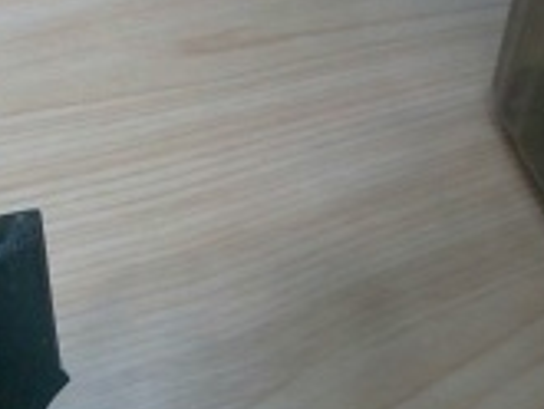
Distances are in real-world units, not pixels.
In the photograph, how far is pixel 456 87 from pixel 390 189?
41mm

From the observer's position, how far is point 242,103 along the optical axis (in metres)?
0.176

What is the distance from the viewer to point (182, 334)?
137 mm

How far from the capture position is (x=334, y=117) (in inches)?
6.87

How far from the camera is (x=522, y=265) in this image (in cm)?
15.0

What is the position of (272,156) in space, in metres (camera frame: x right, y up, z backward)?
(0.000, 0.011, -0.165)

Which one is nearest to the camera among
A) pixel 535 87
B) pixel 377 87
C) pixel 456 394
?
pixel 456 394

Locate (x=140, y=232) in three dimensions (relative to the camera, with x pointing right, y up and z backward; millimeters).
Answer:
(-27, -6, -151)

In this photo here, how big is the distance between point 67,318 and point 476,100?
111 mm

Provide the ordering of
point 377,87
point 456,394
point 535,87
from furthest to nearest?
1. point 377,87
2. point 535,87
3. point 456,394

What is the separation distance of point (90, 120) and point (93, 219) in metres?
0.029

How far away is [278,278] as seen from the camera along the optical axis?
0.477ft

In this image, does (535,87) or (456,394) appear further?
(535,87)

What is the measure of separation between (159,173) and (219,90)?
0.096ft

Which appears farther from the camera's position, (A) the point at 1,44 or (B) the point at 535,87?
(A) the point at 1,44

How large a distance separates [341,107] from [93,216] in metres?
0.065

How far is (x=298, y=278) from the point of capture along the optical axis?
0.146m

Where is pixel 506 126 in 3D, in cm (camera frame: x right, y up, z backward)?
(5.7, 1.9, -17.1)

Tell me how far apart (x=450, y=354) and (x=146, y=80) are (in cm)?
9.7

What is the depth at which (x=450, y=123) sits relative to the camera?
17.5 cm

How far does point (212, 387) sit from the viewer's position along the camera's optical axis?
0.427ft

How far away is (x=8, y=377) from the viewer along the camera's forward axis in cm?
8.2

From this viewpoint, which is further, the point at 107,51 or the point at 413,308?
the point at 107,51
